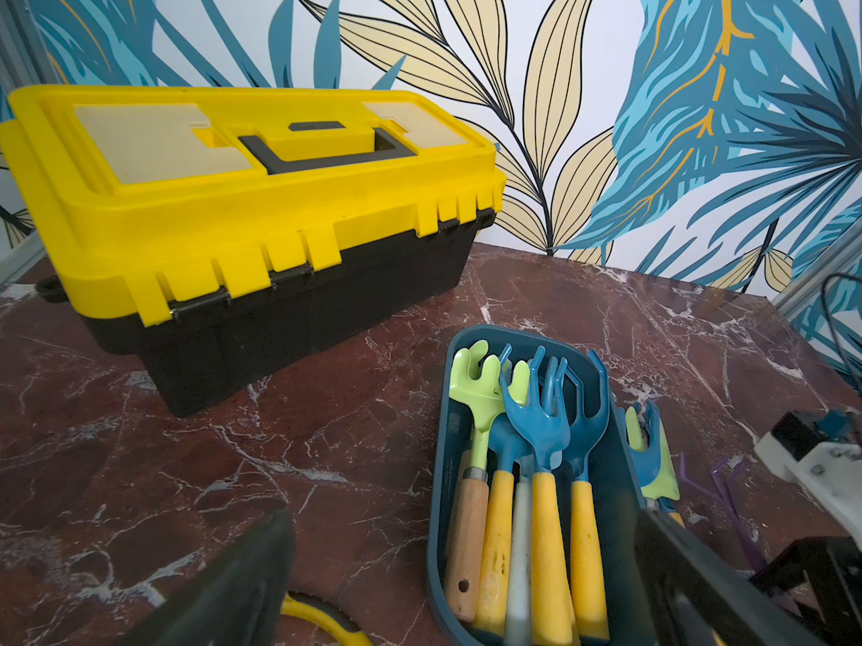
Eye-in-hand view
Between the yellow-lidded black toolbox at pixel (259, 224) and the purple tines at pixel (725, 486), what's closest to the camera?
yellow-lidded black toolbox
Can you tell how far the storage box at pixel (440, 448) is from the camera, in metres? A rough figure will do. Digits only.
0.26
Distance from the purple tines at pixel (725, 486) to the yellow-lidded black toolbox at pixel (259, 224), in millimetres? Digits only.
503
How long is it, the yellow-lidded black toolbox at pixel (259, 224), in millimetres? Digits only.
339
